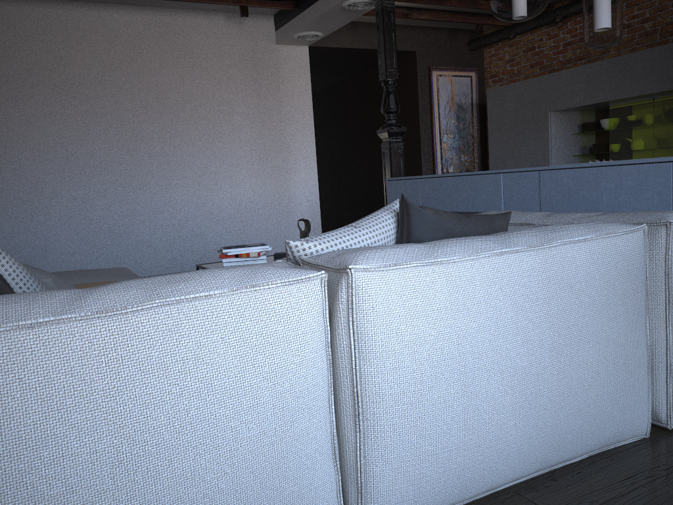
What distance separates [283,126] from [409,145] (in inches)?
76.0

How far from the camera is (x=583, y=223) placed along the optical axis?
1741 millimetres

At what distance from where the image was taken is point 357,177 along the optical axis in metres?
9.12

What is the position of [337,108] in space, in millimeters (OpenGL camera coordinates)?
(16, 2393, -9420)

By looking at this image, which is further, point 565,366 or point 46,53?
point 46,53

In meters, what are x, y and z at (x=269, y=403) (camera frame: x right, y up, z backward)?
(-0.13, -0.29, -1.16)

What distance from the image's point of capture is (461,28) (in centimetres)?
767

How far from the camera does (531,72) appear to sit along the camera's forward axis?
7.20 meters

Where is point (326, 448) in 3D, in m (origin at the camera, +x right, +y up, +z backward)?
(-0.02, -0.42, -1.26)

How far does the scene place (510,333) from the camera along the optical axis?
4.71 feet

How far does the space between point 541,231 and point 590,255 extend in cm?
15

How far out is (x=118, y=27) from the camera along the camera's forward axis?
19.0ft

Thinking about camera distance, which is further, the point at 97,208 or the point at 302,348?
the point at 97,208

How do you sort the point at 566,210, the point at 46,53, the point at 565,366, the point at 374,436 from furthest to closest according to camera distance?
the point at 46,53 → the point at 566,210 → the point at 565,366 → the point at 374,436

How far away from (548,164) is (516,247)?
5.14 m

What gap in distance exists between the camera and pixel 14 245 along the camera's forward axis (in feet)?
18.1

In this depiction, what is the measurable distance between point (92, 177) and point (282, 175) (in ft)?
6.64

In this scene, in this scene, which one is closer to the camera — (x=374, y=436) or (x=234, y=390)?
(x=234, y=390)

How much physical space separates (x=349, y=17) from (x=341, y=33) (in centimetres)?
128

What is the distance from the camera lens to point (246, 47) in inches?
252

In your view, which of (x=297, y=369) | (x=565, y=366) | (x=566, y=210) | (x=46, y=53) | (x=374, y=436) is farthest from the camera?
(x=46, y=53)

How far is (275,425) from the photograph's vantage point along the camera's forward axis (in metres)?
1.17

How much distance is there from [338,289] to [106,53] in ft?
17.8
